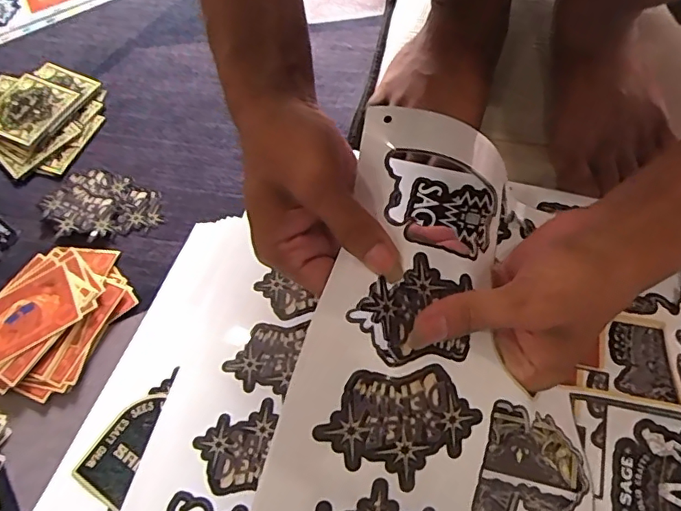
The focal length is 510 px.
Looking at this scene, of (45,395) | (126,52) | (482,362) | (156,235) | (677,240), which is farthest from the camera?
(126,52)

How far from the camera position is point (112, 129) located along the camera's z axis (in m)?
0.473

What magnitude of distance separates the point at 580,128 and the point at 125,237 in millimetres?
369

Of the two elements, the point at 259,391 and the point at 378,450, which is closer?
the point at 378,450

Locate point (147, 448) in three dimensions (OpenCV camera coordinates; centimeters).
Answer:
(-11.5, 11.6, 31.9)

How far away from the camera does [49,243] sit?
1.398 feet

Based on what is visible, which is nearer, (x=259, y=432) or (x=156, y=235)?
(x=259, y=432)

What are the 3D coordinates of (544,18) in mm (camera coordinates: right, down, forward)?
(198, -230, 481)

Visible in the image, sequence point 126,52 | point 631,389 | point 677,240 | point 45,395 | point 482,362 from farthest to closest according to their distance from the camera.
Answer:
point 126,52
point 45,395
point 631,389
point 482,362
point 677,240

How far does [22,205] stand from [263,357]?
262 millimetres

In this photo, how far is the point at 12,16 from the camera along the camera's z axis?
1.814 ft

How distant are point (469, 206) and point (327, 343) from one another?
0.177m

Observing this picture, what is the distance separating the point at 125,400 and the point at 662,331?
35.0 cm

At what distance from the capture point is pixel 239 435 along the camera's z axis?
314 mm

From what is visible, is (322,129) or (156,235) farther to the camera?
(156,235)

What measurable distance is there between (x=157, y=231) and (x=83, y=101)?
6.37 inches

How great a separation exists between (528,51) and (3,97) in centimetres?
49.3

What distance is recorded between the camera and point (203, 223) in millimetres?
405

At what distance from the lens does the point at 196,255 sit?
39.1 cm

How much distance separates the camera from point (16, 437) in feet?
1.190

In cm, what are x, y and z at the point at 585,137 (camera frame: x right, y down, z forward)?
(19.1, -9.2, 38.4)

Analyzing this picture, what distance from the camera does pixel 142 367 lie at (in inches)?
13.94

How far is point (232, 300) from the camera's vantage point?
1.171ft
